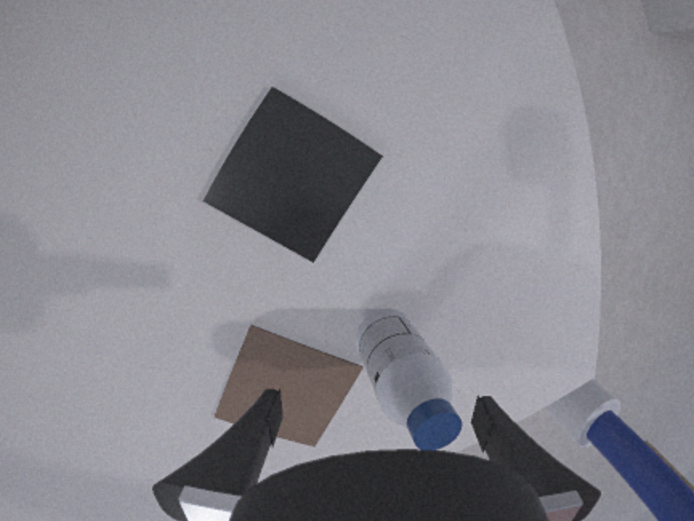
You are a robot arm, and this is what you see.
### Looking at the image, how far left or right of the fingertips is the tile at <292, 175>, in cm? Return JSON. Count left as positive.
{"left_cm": 5.5}

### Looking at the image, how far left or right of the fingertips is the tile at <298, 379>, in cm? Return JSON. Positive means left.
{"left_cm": 6.2}

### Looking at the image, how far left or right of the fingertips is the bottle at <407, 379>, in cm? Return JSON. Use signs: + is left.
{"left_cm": -2.0}

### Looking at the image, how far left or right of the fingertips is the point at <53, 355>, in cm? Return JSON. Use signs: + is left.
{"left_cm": 29.3}

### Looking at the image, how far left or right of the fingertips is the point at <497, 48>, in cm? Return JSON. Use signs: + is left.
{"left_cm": -10.0}

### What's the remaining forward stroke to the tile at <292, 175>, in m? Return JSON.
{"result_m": 0.125}

